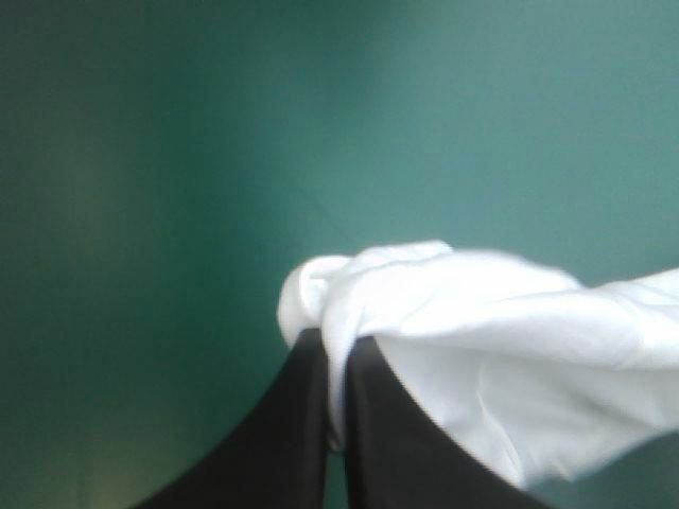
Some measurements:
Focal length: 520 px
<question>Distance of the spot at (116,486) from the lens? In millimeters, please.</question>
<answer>Approx. 376 millimeters</answer>
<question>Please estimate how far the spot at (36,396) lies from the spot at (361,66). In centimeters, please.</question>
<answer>Approx. 37.2 centimeters</answer>
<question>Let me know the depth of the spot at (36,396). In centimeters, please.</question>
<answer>Approx. 39.3 centimeters</answer>
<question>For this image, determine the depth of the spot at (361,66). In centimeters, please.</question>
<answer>Approx. 47.0 centimeters</answer>
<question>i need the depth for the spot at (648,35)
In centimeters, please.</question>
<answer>Approx. 46.7 centimeters</answer>
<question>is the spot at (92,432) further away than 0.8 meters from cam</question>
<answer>No</answer>
